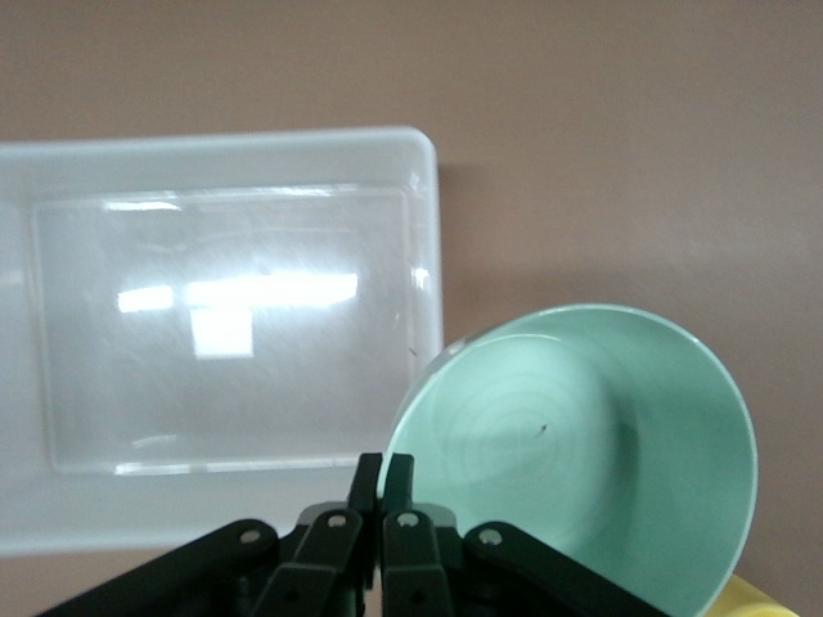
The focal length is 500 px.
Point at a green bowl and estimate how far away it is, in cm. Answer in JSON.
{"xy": [584, 424], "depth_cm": 20.7}
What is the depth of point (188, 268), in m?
0.374
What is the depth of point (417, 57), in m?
0.372
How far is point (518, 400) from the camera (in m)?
0.205
